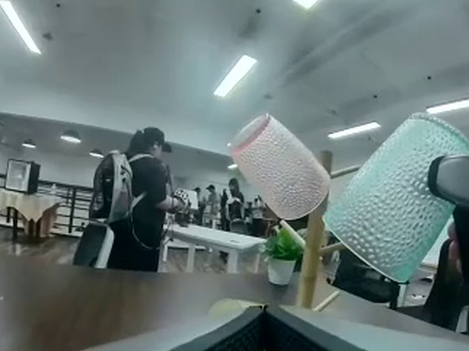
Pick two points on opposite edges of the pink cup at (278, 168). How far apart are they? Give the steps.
True size: about 6.4 cm
Endpoints: (255, 188), (305, 146)
Size in the image = sqrt((305 - 255)^2 + (188 - 146)^2) = 65 px
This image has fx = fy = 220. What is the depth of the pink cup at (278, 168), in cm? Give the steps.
Distance from the camera = focal length * true size / size in the image = 220 * 6.4 / 65 = 21.7 cm
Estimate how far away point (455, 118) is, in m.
3.470
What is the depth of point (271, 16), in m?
2.544
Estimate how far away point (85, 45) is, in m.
2.945
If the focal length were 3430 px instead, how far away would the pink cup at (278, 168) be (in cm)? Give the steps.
Distance from the camera = focal length * true size / size in the image = 3430 * 6.4 / 65 = 337.7 cm
